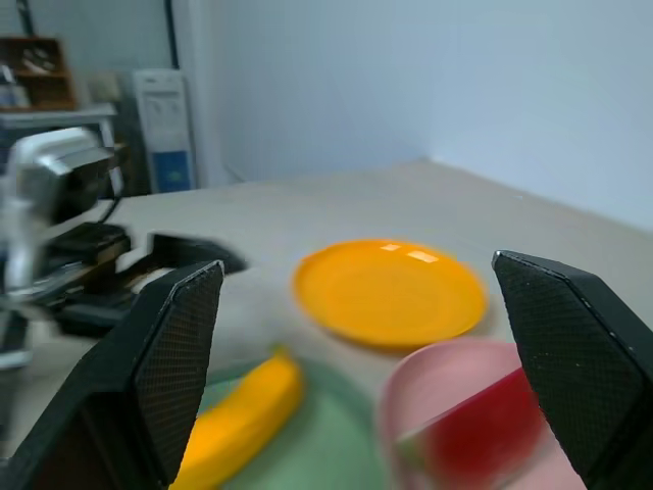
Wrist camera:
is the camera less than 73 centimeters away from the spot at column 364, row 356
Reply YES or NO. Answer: YES
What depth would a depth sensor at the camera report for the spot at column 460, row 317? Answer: Roughly 38.0 centimeters.
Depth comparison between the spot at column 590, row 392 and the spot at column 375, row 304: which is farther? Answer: Probably the spot at column 375, row 304.
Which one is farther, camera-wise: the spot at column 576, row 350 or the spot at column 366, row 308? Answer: That would be the spot at column 366, row 308.
